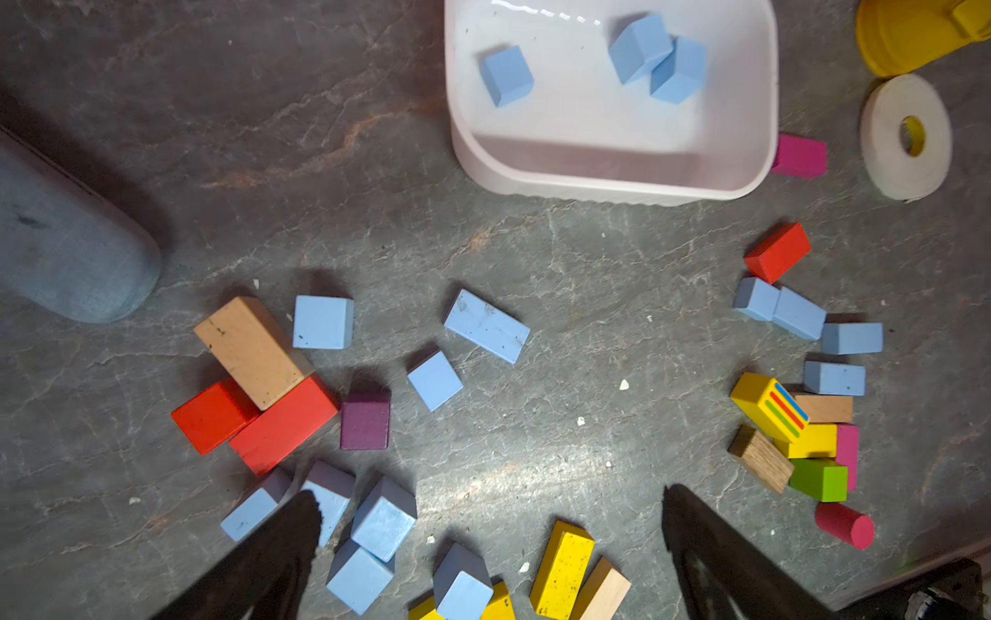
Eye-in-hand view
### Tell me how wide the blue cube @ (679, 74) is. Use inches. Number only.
1.5

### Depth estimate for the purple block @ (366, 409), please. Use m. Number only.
0.221

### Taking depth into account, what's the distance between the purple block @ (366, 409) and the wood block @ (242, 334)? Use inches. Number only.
3.3

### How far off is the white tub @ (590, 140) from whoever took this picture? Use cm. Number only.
29.0

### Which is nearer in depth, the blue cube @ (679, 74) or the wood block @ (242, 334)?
wood block

